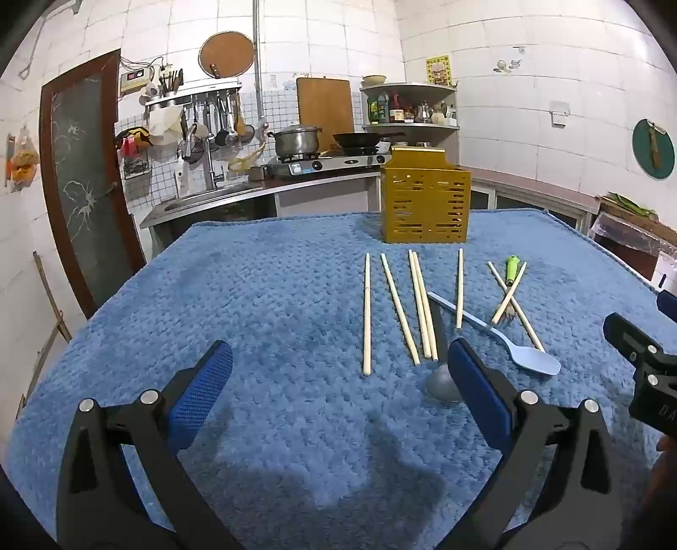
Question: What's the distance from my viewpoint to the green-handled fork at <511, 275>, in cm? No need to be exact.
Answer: Somewhere near 31 cm.

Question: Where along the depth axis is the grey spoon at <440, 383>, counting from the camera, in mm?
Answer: Roughly 171 mm from the viewpoint.

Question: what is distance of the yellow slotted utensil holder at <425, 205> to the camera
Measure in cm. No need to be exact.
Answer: Approximately 41 cm.

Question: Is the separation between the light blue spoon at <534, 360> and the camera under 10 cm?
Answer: No.

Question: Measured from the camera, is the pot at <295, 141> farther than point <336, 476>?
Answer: Yes.

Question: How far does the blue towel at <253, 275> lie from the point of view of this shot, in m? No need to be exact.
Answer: The depth is 0.36 m.

